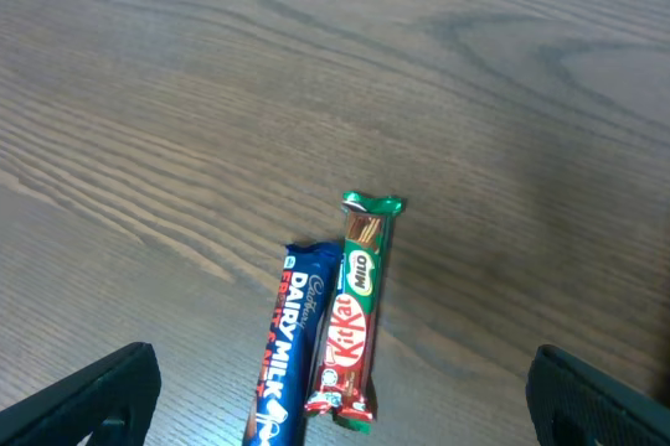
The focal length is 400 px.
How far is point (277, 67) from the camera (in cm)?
33.2
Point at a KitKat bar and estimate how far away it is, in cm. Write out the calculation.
Pixel: (338, 397)
Edge pixels: (338, 420), (369, 198)
Apparent size = sqrt((369 - 338)**2 + (420 - 198)**2) = 224 px
Physical size ~ 13.6 cm
Distance = focal length * physical size / apparent size = 400 * 13.6 / 224 = 24.3 cm
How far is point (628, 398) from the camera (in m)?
0.066
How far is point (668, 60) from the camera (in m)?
0.299
